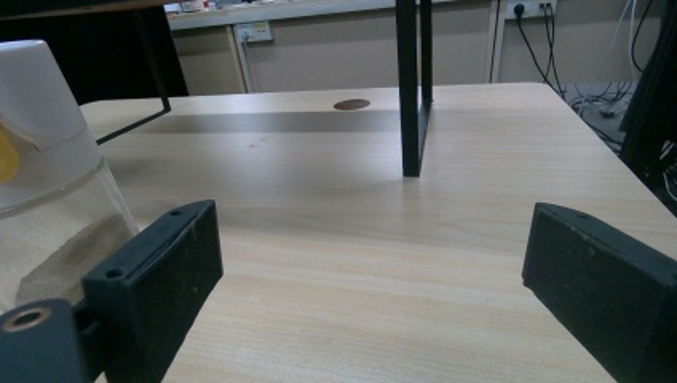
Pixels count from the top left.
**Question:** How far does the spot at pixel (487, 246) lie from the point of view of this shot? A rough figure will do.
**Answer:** 25 centimeters

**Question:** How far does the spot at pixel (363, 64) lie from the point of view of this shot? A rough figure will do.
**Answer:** 142 centimeters

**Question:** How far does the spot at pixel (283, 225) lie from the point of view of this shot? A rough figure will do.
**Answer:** 30 centimeters

